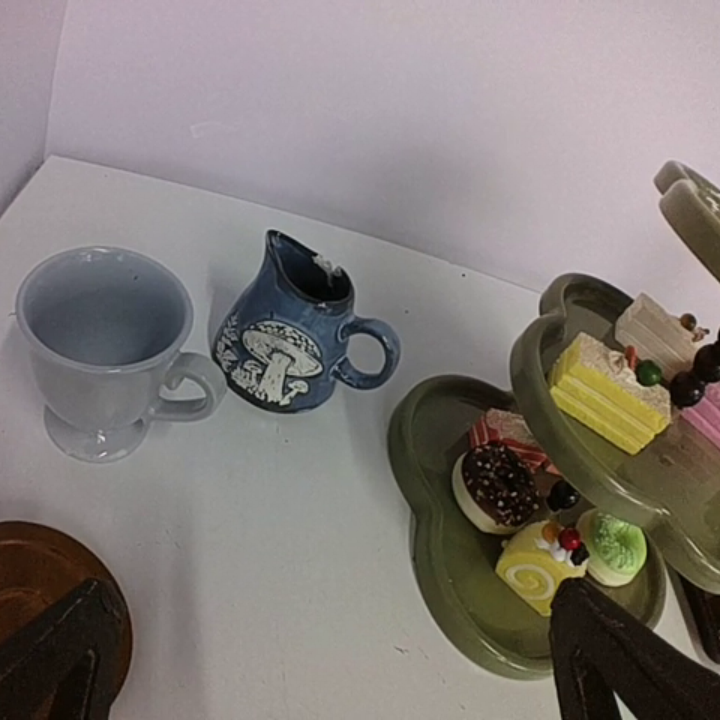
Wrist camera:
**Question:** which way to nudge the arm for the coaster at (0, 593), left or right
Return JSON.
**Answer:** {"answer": "left"}

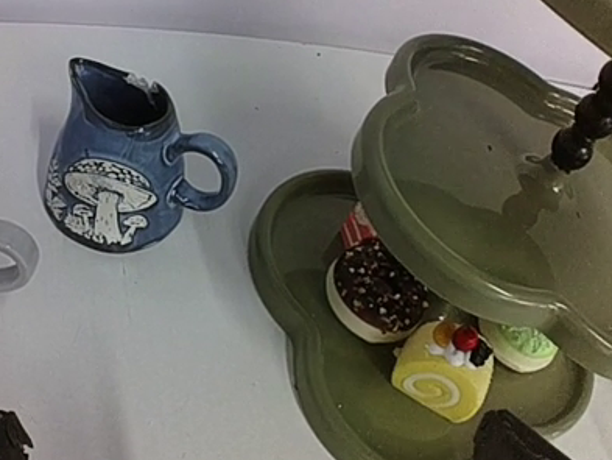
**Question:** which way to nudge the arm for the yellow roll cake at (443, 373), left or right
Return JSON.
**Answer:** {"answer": "right"}

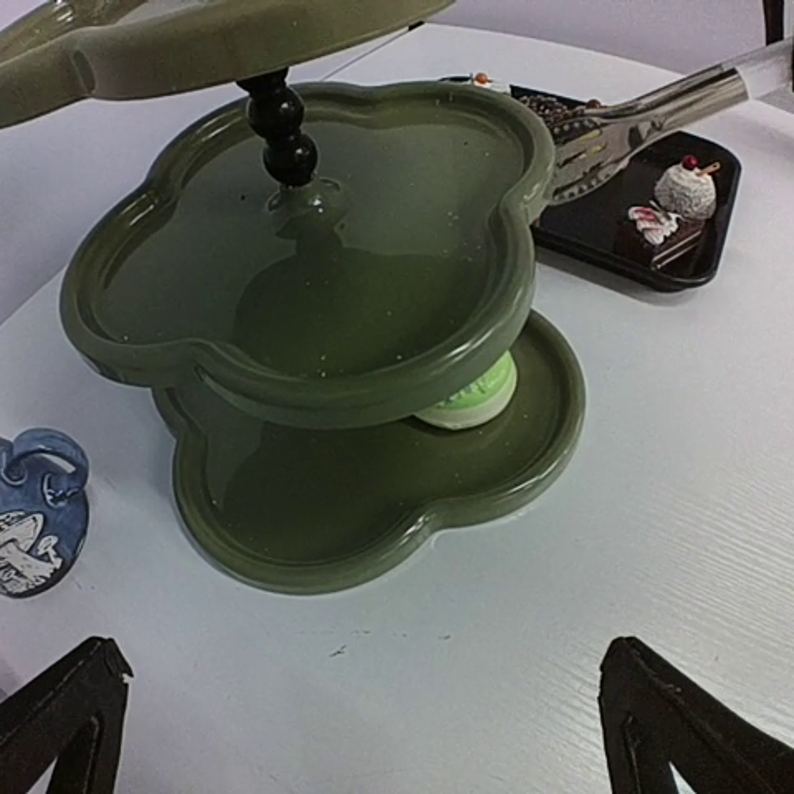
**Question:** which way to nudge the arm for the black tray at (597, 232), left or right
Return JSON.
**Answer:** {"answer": "right"}

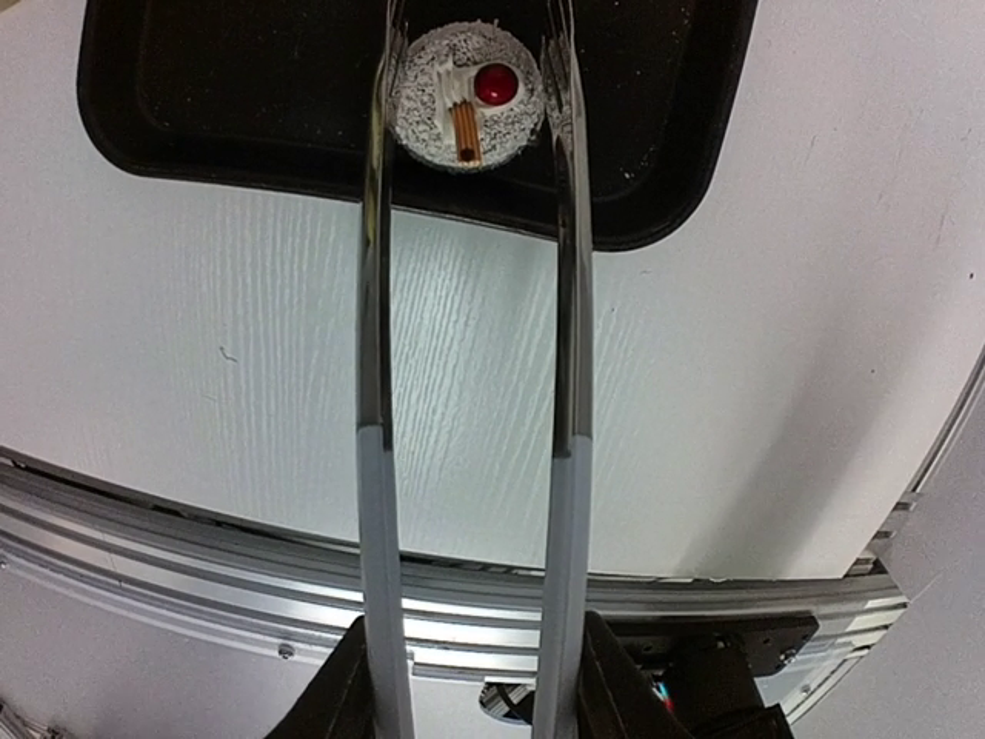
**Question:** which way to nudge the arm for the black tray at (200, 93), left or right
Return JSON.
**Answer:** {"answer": "left"}

